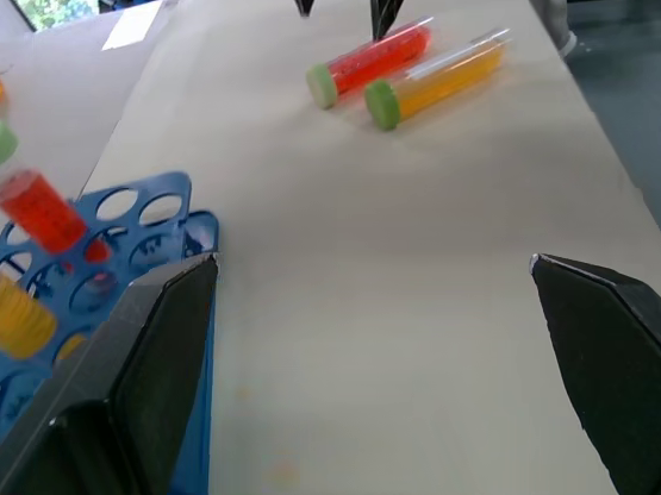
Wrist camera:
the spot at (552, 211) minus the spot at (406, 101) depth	-69 mm
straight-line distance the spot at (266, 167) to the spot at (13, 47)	628 mm
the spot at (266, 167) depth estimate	359 mm
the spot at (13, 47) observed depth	725 mm
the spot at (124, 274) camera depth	267 mm
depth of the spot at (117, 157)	430 mm
